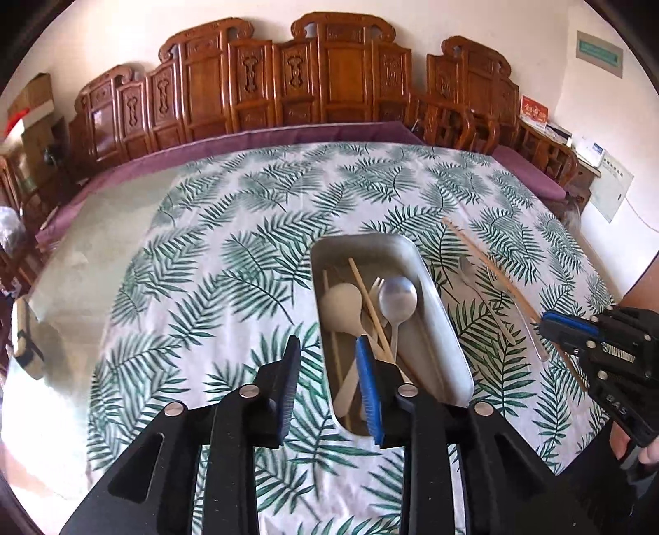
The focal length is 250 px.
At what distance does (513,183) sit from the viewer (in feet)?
1.77

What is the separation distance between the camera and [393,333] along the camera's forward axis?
0.811ft

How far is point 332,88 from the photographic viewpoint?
0.97 metres

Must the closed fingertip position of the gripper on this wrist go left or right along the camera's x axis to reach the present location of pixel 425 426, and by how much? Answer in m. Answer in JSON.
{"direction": "right", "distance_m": 0.029}

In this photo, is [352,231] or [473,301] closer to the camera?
[473,301]

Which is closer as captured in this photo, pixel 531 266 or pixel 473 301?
pixel 473 301

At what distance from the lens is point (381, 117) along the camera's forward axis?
3.536 feet

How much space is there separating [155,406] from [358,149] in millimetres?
654

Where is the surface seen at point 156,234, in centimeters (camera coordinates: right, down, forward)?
(-30.9, -8.2, 37.2)

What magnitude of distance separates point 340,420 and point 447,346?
120 millimetres

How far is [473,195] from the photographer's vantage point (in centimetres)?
46.6

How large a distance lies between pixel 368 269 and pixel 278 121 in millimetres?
1096

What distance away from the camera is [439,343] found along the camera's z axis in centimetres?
23.2

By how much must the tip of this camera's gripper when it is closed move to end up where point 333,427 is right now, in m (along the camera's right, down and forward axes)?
(0.004, 0.099, 0.072)

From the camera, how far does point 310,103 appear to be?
1006mm

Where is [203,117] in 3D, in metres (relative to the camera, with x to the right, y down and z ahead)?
(-0.627, -0.817, 0.960)

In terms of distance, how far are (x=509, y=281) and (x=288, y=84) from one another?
1.22m

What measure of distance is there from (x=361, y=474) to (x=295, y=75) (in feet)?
4.52

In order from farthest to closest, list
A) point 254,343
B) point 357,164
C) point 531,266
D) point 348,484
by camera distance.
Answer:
point 357,164
point 531,266
point 254,343
point 348,484

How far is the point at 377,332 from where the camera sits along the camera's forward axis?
0.24 metres

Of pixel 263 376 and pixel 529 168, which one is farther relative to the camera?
pixel 529 168

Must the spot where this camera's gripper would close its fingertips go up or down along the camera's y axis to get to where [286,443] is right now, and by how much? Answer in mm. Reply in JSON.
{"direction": "down", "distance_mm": 112}

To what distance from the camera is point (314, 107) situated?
1.02 m

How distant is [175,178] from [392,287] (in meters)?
0.57

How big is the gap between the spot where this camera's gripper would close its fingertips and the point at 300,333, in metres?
0.14

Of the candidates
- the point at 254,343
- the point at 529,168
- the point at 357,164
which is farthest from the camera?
the point at 529,168

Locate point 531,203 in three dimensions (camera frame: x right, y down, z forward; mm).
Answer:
(524, -199, 480)
